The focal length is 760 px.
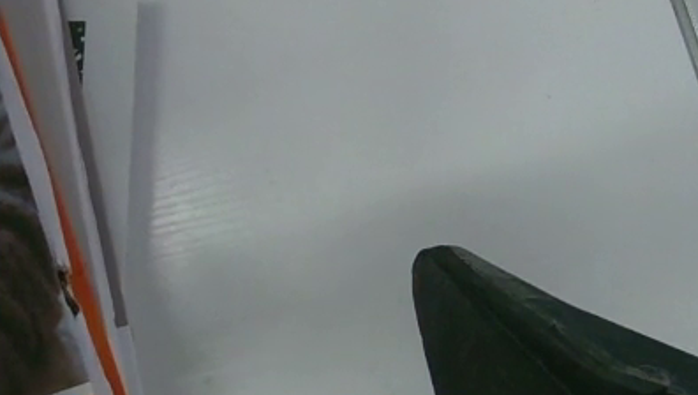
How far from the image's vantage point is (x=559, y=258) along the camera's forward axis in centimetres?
38.3

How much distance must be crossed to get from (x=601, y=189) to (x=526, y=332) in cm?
29.5

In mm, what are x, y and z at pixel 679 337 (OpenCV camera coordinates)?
(149, 64, 387)

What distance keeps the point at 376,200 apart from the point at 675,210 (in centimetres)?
14.0

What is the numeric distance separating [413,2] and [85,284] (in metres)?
0.213

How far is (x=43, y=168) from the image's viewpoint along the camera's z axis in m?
0.256

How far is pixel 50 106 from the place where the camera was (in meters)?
0.284

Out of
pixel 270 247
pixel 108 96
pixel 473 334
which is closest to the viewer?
pixel 473 334

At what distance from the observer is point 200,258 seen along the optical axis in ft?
1.191

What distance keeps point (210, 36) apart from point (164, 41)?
2.3cm

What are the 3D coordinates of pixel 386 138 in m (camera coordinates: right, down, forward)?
(0.017, -0.029, 0.376)

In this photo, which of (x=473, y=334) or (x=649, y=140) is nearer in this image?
(x=473, y=334)

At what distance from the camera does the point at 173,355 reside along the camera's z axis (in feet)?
1.180

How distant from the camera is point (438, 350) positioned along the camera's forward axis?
14.4cm

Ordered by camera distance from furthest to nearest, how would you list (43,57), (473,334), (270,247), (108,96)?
(270,247), (108,96), (43,57), (473,334)

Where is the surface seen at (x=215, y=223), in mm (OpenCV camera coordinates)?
(-65, 12, 365)

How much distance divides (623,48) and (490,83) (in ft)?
0.215

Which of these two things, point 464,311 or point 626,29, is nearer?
point 464,311

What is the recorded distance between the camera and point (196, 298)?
362 mm

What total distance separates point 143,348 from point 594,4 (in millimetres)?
275

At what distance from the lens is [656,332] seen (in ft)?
1.267

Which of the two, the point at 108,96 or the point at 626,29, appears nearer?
the point at 108,96

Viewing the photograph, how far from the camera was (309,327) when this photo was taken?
1.207ft
